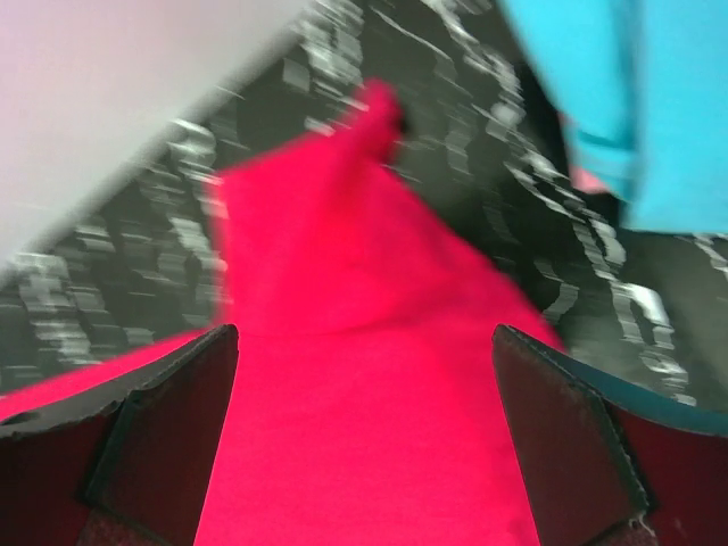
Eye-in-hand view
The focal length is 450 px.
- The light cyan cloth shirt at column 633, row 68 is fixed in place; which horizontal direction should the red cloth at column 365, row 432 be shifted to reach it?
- right
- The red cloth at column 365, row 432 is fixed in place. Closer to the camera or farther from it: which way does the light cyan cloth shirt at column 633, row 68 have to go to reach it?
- farther
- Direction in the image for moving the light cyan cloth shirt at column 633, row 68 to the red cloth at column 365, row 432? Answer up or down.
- down
